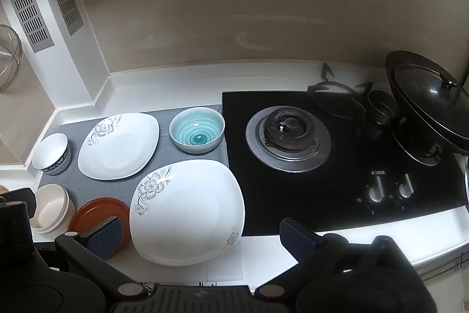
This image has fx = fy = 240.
Q: Exceeds 10 in in width: the white floral plate at pixel column 187, row 207? (yes/no)
A: no
Q: Tell me how wide the teal bowl is. Give it in inches. No need to be exact.
A: 5
